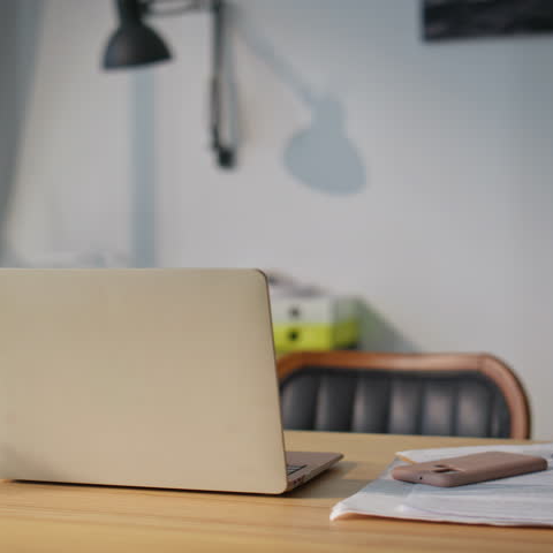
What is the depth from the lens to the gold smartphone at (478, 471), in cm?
97.6
